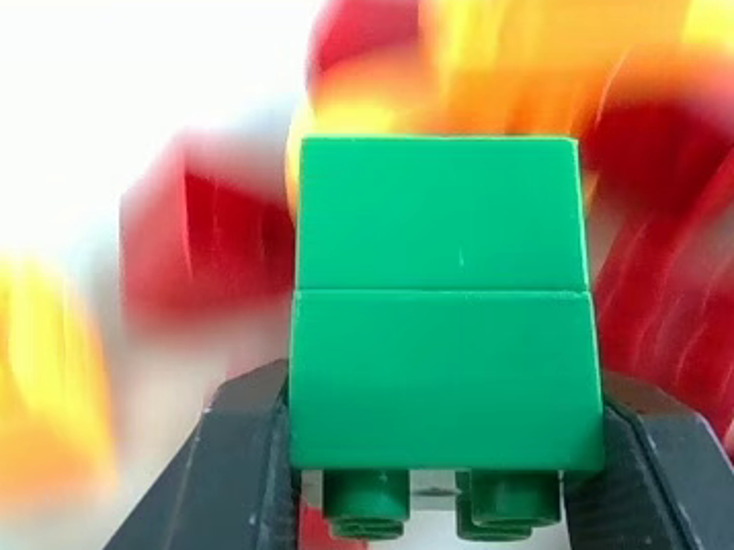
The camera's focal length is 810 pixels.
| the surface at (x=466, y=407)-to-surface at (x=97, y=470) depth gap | 7 centimetres |
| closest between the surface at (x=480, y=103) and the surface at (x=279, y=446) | the surface at (x=279, y=446) |
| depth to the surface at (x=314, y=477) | 8 centimetres |
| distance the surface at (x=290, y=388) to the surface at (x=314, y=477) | 1 centimetre |
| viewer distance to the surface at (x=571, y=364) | 8 centimetres |
